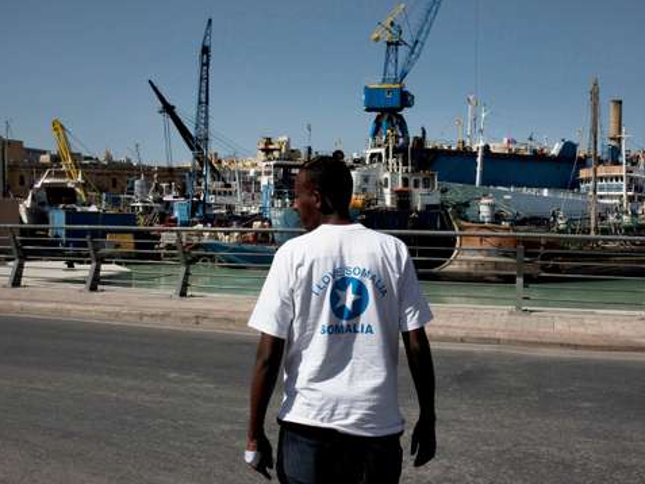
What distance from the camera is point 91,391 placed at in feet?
22.4

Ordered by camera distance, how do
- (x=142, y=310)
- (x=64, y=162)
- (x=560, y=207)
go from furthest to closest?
(x=64, y=162) > (x=560, y=207) > (x=142, y=310)

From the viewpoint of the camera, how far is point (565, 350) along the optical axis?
29.5ft

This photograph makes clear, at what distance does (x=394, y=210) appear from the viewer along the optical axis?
42.3 meters

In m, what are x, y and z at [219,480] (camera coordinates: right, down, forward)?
(-0.64, 1.48, 4.58)

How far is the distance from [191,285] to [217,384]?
6.65m

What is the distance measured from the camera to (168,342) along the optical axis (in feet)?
31.1

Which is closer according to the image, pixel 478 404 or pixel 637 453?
pixel 637 453

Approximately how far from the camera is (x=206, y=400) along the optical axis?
651cm

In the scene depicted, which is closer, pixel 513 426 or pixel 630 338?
pixel 513 426

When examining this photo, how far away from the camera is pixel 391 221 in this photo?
41.2 meters

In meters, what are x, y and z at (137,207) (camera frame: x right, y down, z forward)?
(-14.49, -2.70, 58.15)

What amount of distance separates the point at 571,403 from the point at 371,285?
4410mm

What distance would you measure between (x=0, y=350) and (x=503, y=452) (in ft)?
20.8

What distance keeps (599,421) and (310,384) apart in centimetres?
399

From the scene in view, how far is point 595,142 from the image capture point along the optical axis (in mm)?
44195

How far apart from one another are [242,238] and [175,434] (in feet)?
102

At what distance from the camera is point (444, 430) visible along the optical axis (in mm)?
5603

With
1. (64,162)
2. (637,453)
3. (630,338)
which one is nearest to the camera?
(637,453)

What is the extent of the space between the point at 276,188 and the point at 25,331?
37.8 m

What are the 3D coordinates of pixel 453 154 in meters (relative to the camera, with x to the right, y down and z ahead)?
(13.28, -8.83, 74.54)

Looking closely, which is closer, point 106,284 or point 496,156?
point 106,284

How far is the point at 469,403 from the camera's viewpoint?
21.1 ft
